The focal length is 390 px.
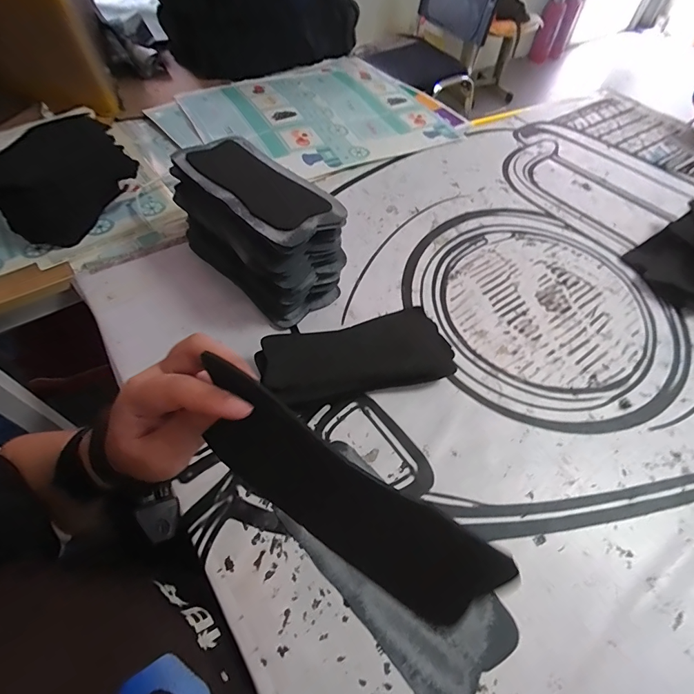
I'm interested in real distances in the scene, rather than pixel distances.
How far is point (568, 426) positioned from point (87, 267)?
0.663 m

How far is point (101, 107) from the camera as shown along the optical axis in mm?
809

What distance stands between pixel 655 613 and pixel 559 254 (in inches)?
18.06

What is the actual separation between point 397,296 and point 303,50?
734 millimetres

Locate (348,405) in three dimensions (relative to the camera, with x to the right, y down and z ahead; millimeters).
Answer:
(2, 67, 435)

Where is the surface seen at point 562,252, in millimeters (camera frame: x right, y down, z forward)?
(330, -142, 591)

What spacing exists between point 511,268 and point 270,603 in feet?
1.681

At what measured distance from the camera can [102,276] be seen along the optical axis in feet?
1.849

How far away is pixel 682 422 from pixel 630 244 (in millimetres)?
307

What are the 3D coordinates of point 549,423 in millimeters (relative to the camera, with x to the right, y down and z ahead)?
(228, 86, 430)

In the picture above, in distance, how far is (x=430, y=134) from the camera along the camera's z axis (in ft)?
2.548

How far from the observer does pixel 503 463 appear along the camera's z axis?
1.322 ft

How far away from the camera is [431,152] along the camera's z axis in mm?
742

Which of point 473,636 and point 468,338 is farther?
point 468,338

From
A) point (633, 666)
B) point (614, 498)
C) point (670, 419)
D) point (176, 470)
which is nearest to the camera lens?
point (176, 470)

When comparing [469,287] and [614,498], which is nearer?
[614,498]

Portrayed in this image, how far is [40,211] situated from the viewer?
1.937 feet

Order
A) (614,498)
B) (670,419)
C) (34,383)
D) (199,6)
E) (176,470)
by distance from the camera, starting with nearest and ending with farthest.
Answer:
(176,470) → (614,498) → (670,419) → (199,6) → (34,383)

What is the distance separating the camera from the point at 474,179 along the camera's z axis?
693 mm

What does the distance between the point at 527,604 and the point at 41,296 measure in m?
0.693

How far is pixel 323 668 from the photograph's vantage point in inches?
11.93

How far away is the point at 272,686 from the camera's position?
29.5cm

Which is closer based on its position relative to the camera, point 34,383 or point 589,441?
point 589,441
